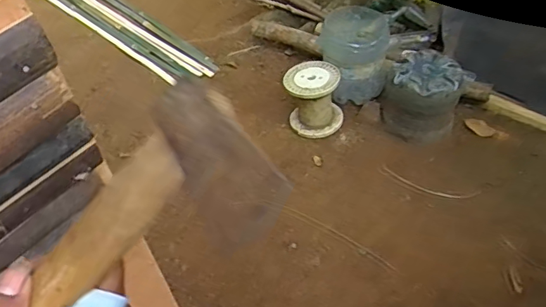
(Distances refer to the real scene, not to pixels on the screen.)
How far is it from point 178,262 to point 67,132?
1.106m

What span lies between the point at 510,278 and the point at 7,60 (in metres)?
1.559

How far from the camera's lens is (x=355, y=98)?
202.4 cm

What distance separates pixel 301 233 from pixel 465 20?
129.0 centimetres

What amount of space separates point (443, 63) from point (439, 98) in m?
0.150

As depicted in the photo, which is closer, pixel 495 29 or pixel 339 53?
pixel 339 53

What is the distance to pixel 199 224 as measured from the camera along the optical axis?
1.531 metres

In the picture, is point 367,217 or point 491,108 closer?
point 367,217

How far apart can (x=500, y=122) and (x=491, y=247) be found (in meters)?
0.727

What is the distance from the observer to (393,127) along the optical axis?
1882mm

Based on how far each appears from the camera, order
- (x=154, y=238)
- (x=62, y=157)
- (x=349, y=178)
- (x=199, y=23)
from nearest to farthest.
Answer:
(x=62, y=157) → (x=154, y=238) → (x=349, y=178) → (x=199, y=23)

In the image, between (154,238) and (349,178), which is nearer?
(154,238)

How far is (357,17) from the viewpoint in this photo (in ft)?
6.887

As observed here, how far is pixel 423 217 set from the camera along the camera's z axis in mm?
1575

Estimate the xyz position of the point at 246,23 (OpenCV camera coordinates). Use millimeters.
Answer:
(-145, -699, 2627)

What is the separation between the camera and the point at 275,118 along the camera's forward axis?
1.975m

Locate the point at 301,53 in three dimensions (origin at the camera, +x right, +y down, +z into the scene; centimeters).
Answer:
(14.0, -48.5, 236.8)

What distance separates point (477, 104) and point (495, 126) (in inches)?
6.00

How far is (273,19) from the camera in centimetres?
259.6

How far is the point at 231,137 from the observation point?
21.9 cm

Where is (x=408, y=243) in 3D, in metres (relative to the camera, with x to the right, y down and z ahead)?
(0.413, 0.273, 1.481)

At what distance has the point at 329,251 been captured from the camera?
1.503m

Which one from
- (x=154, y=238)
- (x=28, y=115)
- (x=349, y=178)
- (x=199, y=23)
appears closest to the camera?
(x=28, y=115)
